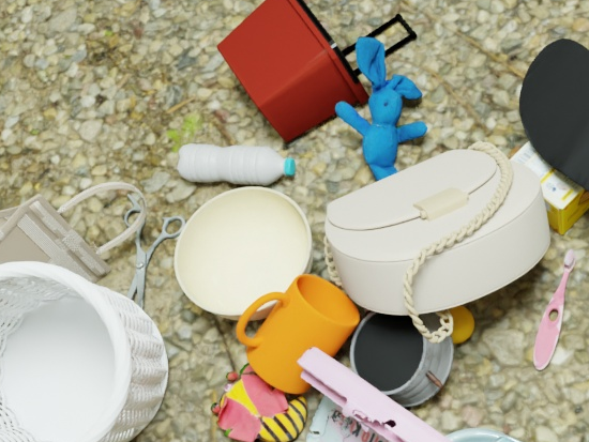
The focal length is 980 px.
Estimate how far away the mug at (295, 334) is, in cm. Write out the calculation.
Edges: (332, 283), (258, 376)
Actual size ≈ 11.9 cm
Size in the image = √((332 - 258)² + (376 - 283)²) = 119 px
Depth = focal length · actual size / size in the image = 980 · 11.9 / 119 = 98.0 cm
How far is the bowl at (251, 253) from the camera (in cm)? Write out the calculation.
Edges: (174, 253), (311, 253)
Actual size ≈ 14.8 cm
Size in the image = 311 - 174 = 137 px
Depth = focal length · actual size / size in the image = 980 · 14.8 / 137 = 105.9 cm
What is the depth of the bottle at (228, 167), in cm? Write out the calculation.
Edges: (177, 162), (295, 167)
Actual size ≈ 13.6 cm
Size in the image = √((295 - 177)² + (167 - 162)²) = 118 px
Depth = focal length · actual size / size in the image = 980 · 13.6 / 118 = 112.9 cm
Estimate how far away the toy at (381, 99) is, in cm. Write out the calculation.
Edges: (357, 38), (417, 139)
Actual size ≈ 13.0 cm
Size in the image = √((417 - 357)² + (139 - 38)²) = 117 px
Depth = focal length · actual size / size in the image = 980 · 13.0 / 117 = 108.9 cm
